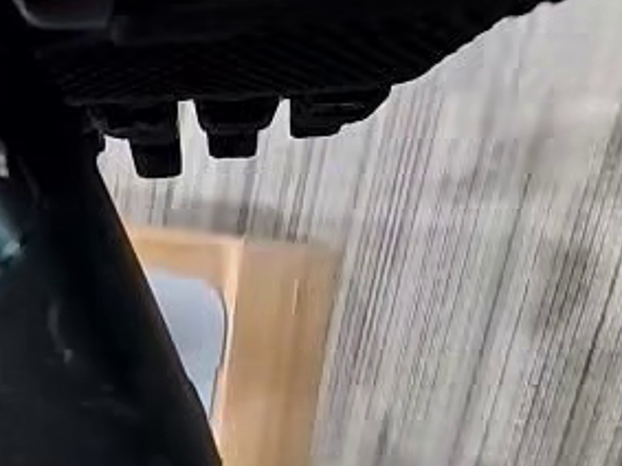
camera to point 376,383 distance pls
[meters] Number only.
0.706
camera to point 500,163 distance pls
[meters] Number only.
0.690
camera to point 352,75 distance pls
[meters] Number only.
0.083
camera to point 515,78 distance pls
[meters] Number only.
0.696
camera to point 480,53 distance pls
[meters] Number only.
0.714
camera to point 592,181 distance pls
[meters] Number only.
0.656
